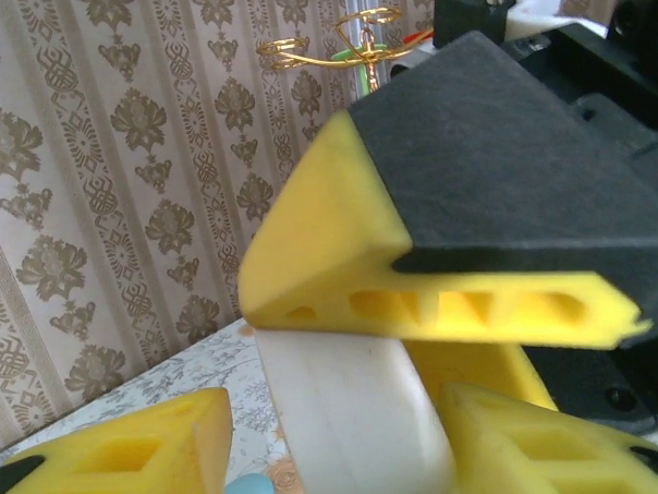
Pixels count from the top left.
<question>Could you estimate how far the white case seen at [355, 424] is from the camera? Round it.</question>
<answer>0.07 m</answer>
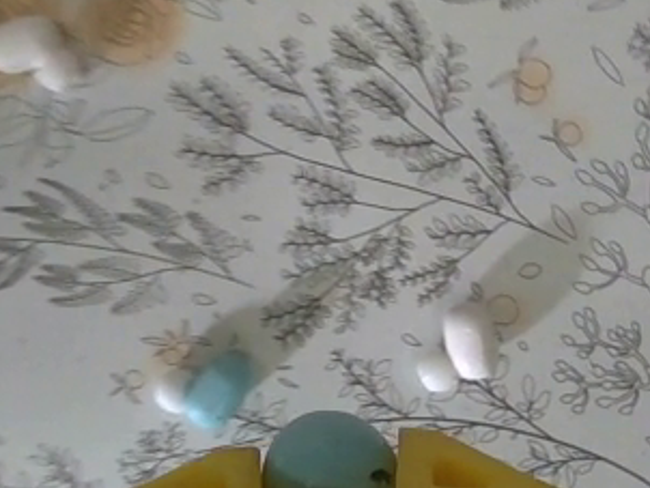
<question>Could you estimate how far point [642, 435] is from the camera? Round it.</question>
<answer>0.25 m</answer>
